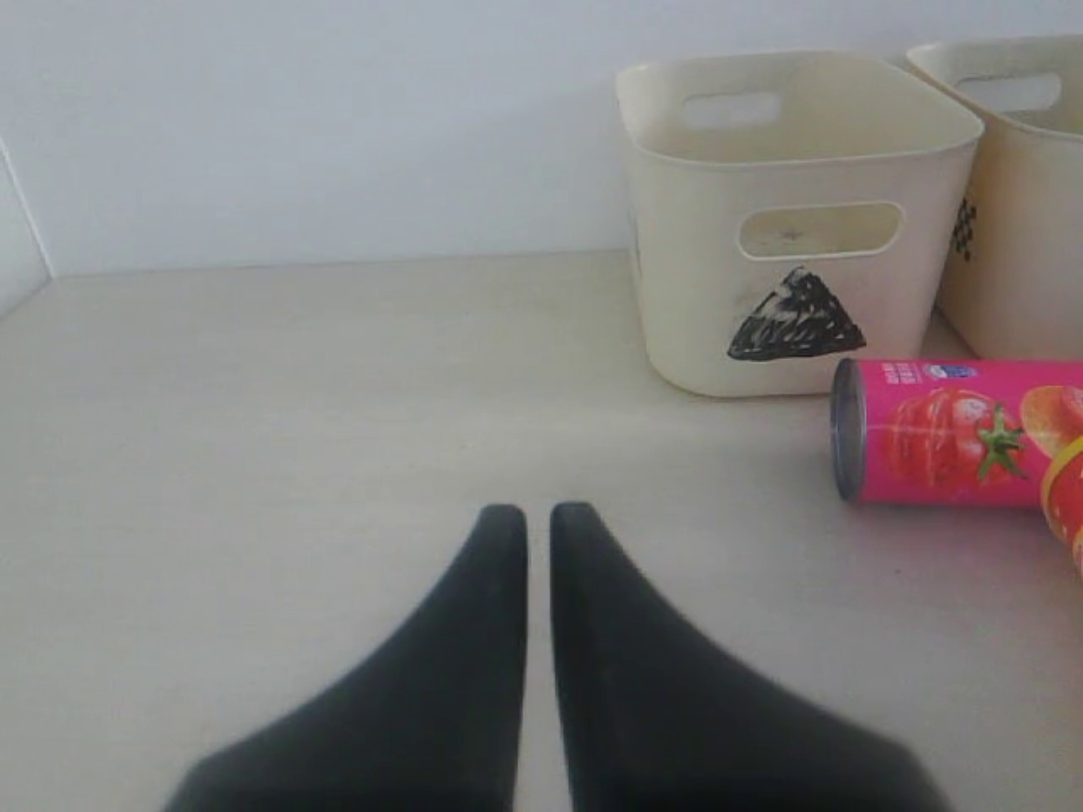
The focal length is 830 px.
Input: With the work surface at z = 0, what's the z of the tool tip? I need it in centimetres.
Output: 18.3
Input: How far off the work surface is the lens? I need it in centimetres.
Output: 27.1
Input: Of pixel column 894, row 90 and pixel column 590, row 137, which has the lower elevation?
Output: pixel column 590, row 137
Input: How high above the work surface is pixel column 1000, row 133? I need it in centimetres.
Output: 13.9
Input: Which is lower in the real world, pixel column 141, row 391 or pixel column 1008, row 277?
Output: pixel column 141, row 391
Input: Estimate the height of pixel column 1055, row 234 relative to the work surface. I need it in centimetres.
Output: 9.5
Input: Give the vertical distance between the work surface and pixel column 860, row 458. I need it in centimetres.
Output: 4.0
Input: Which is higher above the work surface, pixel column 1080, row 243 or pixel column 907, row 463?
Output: pixel column 1080, row 243
